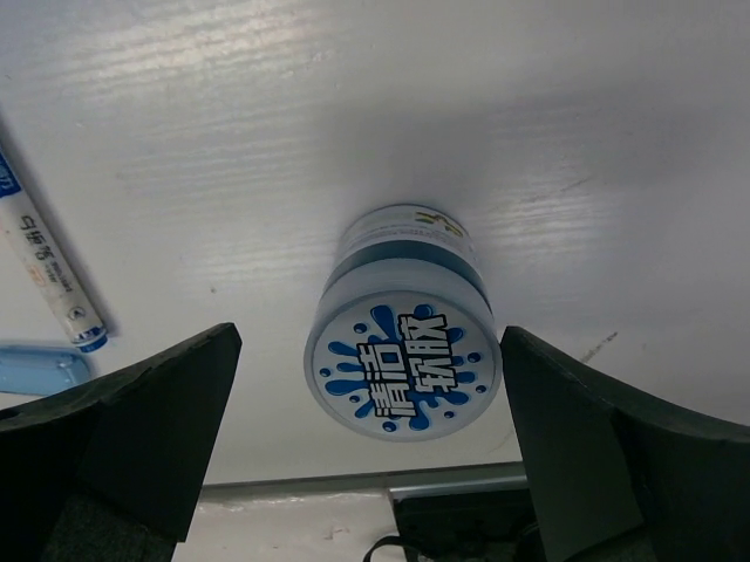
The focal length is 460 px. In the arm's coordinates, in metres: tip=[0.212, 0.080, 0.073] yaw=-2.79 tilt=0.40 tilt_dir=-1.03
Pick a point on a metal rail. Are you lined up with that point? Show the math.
Metal rail: at (352, 482)
Going straight down, the gripper lands at: (367, 336)
Error right in the image ≈ -0.020 m
Error up in the image ≈ -0.153 m
Image right, in the arm's axes = (cos(yaw), sin(yaw)) = (cos(-2.79), sin(-2.79)) = (-0.939, -0.344)
Image up, in the arm's axes = (-sin(yaw), cos(yaw)) = (0.344, -0.939)
Move = error right * image right + error up * image up = -0.020 * (-0.939, -0.344) + (-0.153) * (0.344, -0.939) = (-0.034, 0.151) m
New position = tip + move = (0.212, 0.080) + (-0.034, 0.151) = (0.178, 0.231) m
Length of the move = sqrt((-0.034)^2 + 0.151^2) = 0.155 m
Lined up (within 0.02 m)? 0.155 >= 0.02, so no
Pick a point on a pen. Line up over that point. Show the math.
Pen: at (47, 264)
Going straight down, the gripper lands at: (367, 336)
Error right in the image ≈ -0.150 m
Error up in the image ≈ -0.002 m
Image right, in the arm's axes = (cos(yaw), sin(yaw)) = (cos(-2.79), sin(-2.79)) = (-0.939, -0.344)
Image up, in the arm's axes = (-sin(yaw), cos(yaw)) = (0.344, -0.939)
Move = error right * image right + error up * image up = -0.150 * (-0.939, -0.344) + (-0.002) * (0.344, -0.939) = (0.140, 0.053) m
New position = tip + move = (0.212, 0.080) + (0.140, 0.053) = (0.352, 0.133) m
Length of the move = sqrt(0.140^2 + 0.053^2) = 0.150 m
Lined up before the move (within 0.02 m)? 0.150 >= 0.02, so no
